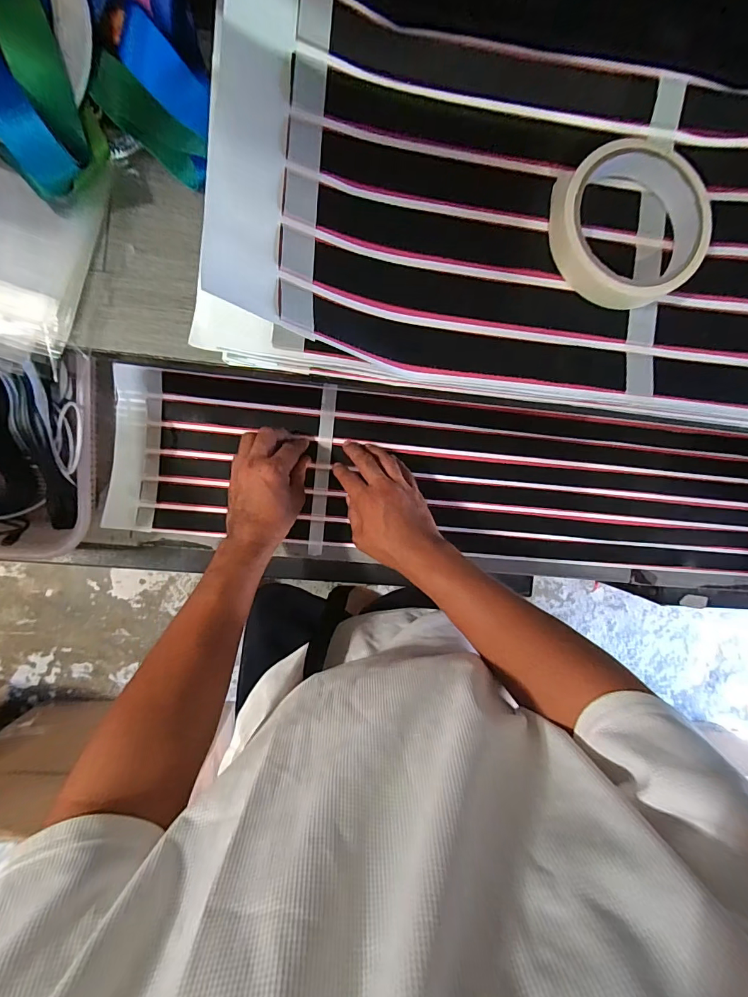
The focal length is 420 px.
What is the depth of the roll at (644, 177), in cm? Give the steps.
Opposite edges: (629, 138), (629, 310)
Real size ≈ 10.7 cm
Apparent size = 310 − 138 = 172 px
Depth = focal length × real size ÷ apparent size = 420 × 10.7 ÷ 172 = 26.1 cm
